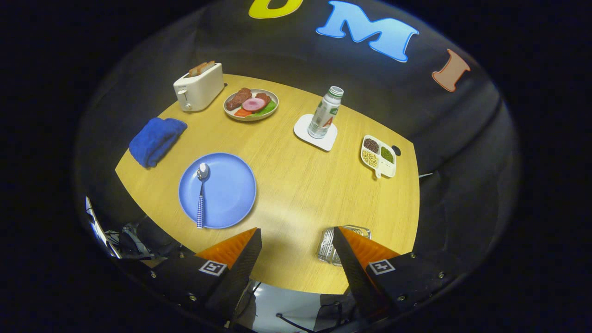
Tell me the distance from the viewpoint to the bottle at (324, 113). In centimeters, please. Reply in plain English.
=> About 37.1 cm from the camera.
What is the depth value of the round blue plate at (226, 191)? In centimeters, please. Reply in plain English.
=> Approximately 33.1 cm.
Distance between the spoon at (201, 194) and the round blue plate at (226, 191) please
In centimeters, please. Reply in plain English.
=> It comes to 6.4 cm.
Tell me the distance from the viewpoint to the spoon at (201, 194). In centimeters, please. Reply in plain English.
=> Looks like 30.0 cm.
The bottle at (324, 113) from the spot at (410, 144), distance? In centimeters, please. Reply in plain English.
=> Straight line: 53.9 cm.
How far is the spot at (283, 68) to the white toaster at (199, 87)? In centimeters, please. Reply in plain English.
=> It's about 38.9 cm.
